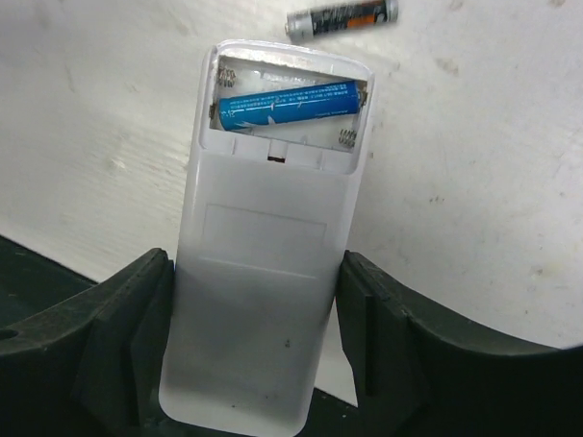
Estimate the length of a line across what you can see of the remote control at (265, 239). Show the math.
True span: about 5.2 cm
Endpoints: (181, 228), (344, 250)
Span in the image = sqrt((344 - 181)^2 + (250 - 228)^2) = 164 px
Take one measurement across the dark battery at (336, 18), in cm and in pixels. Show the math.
True span: about 4.2 cm
Endpoints: (287, 30), (398, 5)
Span in the image = sqrt((398 - 287)^2 + (30 - 5)^2) = 114 px
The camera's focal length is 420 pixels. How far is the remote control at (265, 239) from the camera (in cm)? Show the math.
Depth = focal length * true span / span in the image = 420 * 5.2 / 164 = 13.3 cm
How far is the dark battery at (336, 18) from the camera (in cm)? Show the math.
Depth = focal length * true span / span in the image = 420 * 4.2 / 114 = 15.5 cm
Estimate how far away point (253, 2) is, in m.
0.17
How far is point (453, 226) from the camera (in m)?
0.18
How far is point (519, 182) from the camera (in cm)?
17.1
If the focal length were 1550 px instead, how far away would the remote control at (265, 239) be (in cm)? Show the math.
Depth = focal length * true span / span in the image = 1550 * 5.2 / 164 = 49.1 cm
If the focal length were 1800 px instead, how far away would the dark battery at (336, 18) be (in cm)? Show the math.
Depth = focal length * true span / span in the image = 1800 * 4.2 / 114 = 66.3 cm
